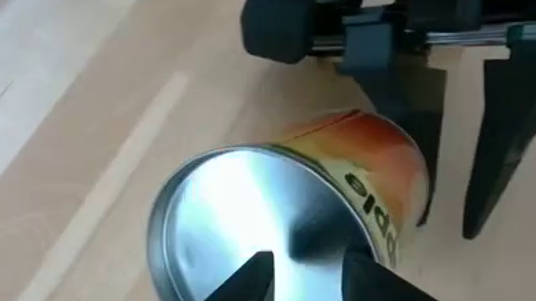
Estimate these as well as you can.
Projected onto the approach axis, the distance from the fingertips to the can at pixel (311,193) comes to 0.02 m.
